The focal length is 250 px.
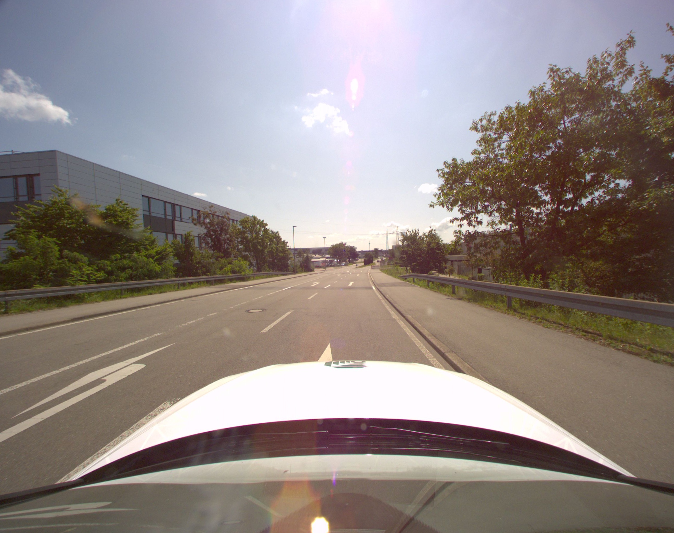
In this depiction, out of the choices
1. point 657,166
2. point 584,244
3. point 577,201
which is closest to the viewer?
point 657,166

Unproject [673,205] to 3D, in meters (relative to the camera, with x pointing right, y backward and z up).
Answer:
(6.38, -4.85, 1.13)

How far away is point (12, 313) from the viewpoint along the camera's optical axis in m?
7.96

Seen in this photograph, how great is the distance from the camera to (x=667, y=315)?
11.3 ft

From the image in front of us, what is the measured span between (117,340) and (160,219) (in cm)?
3601

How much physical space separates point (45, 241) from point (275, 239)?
31774mm

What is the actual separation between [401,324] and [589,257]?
692cm

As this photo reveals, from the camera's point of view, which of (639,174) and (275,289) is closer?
(639,174)

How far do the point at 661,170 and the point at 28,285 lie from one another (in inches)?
818

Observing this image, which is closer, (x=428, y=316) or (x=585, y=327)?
(x=585, y=327)

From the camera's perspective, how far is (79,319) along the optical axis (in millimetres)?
7536

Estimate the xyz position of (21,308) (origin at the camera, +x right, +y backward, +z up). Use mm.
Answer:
(-10910, -8593, -1446)

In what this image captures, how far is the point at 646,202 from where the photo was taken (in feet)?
16.9

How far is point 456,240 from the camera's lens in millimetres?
13480

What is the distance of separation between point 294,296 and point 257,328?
6419 millimetres

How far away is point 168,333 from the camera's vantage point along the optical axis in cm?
587

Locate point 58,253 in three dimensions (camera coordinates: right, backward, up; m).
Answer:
(-11.69, -10.42, 0.47)

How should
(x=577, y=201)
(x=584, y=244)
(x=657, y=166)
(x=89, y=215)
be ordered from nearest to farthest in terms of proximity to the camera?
(x=657, y=166) → (x=584, y=244) → (x=577, y=201) → (x=89, y=215)

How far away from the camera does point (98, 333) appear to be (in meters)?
5.95

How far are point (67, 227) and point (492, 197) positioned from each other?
2016cm

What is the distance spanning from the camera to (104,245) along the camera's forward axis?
45.1 feet

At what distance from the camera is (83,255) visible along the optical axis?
11.4 meters

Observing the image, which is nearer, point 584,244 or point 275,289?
point 584,244
